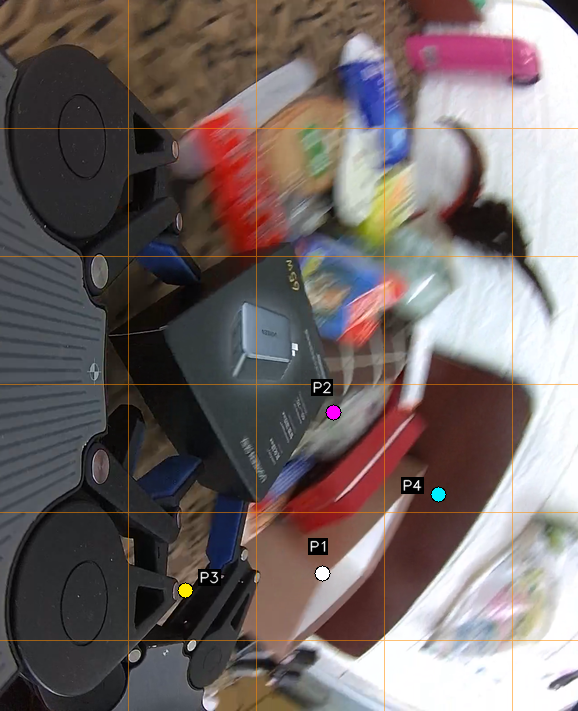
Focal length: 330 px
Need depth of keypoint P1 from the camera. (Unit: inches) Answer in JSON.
{"estimate_in": 11}
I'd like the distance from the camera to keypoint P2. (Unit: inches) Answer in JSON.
{"estimate_in": 12}
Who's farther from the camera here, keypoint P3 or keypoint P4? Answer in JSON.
{"estimate": "keypoint P4"}
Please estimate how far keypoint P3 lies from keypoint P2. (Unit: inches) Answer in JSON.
{"estimate_in": 11}
